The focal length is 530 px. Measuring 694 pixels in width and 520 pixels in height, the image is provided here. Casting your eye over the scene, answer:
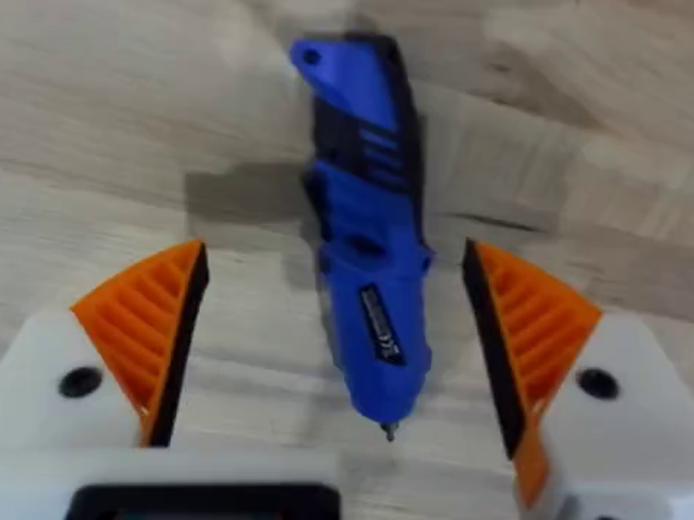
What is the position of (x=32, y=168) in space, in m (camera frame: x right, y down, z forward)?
(-0.149, -0.044, 0.246)

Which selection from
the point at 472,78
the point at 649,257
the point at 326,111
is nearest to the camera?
the point at 326,111

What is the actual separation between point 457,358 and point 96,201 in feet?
0.71

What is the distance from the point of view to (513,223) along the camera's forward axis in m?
0.29

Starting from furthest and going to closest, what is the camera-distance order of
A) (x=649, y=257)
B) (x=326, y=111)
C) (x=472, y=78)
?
(x=649, y=257)
(x=472, y=78)
(x=326, y=111)

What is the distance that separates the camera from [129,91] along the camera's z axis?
0.782ft

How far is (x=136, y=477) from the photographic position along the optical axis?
0.377 feet

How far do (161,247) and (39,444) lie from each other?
149mm

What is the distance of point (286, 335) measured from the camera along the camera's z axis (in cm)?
29.9

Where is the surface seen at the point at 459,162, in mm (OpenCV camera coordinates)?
(57, -50, 271)

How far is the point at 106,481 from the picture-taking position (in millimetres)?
115

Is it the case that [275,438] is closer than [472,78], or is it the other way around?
[472,78]

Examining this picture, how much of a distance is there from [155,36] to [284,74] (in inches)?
2.31

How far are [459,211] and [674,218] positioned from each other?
0.12 metres

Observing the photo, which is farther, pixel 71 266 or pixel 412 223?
pixel 71 266

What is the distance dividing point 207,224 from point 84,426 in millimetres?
144

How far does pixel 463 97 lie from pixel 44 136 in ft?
0.65

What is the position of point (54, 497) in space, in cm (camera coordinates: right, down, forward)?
(-6.5, 5.3, 11.7)

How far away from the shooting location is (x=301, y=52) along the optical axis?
22.0cm

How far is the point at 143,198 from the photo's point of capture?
0.26 meters

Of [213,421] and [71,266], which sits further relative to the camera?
[213,421]

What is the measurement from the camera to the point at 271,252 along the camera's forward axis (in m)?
0.28

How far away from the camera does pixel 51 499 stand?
11.7cm
